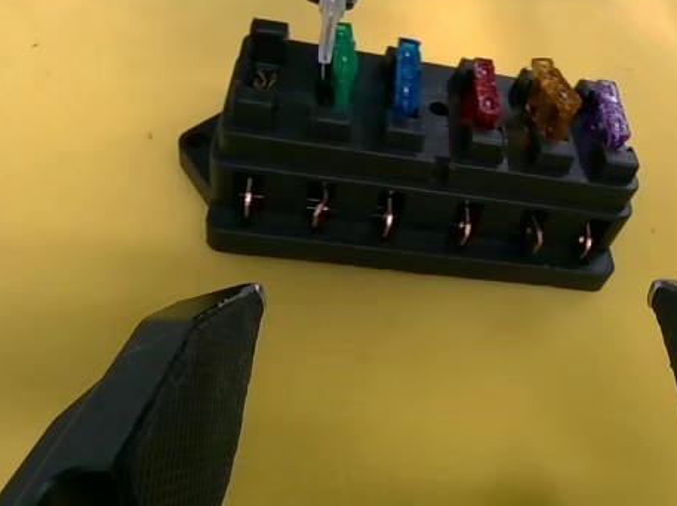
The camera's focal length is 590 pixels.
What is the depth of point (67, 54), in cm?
15.7
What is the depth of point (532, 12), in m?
0.22
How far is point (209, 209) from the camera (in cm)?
12.6
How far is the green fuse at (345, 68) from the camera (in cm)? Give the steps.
Real size: about 1.9 cm
Edge pixels: (345, 22), (345, 108)
Size in pixels = 108 - 22 = 86 px
Depth = focal length * real size / size in pixels = 590 * 1.9 / 86 = 13.0 cm
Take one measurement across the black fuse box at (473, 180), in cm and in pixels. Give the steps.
Real size: about 10.4 cm
Edge pixels: (196, 126), (630, 211)
Size in pixels = sqrt((630 - 196)^2 + (211 - 126)^2) = 442 px
